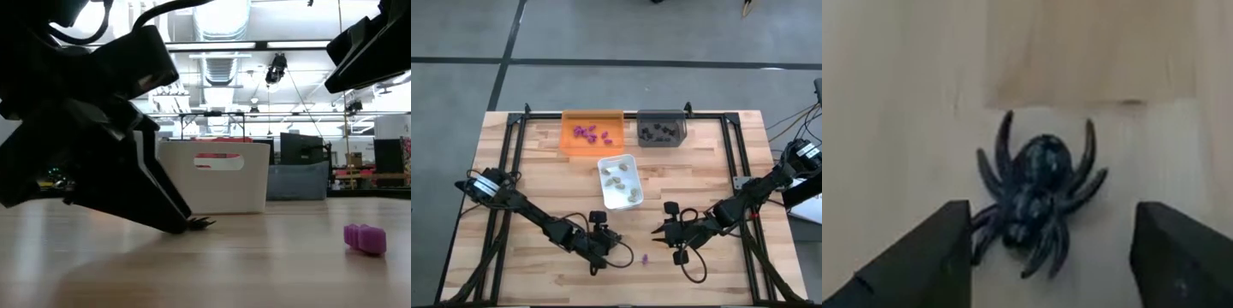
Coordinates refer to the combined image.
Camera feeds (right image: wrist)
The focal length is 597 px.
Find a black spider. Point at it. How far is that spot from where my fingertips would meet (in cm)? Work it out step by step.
Where the fingertips would meet: at (1058, 228), depth ≈ 11.0 cm
Black spider: at (1035, 193), depth ≈ 11.4 cm
Ahead = object depth - fingertip depth = 11.4 - 11.0 = 0.4 cm
Right of the fingertips ≈ -0.4 cm
Down from the fingertips ≈ -0.6 cm
Straight-line distance = √(ahead² + right² + down²) = √(0.4² + (-0.4)² + (-0.6)²) = 0.8 cm
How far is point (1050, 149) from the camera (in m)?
0.118
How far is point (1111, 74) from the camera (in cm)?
12.4
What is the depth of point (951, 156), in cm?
12.4
